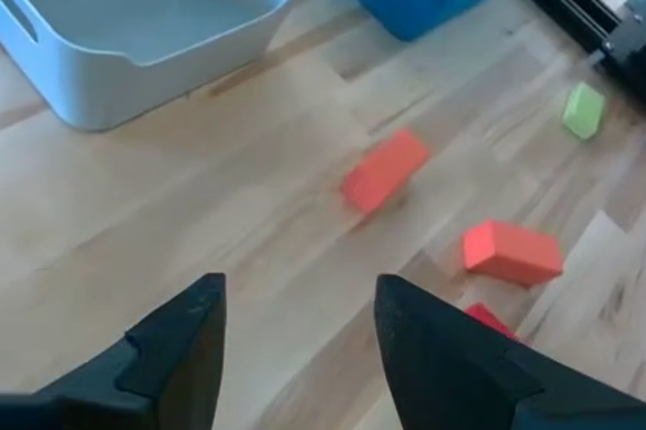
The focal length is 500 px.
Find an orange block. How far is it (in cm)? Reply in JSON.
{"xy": [375, 179], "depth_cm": 33.6}
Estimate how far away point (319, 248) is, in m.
0.331
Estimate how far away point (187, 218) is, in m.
0.310
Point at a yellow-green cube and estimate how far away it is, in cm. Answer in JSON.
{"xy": [588, 102], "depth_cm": 50.2}
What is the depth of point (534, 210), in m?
0.417
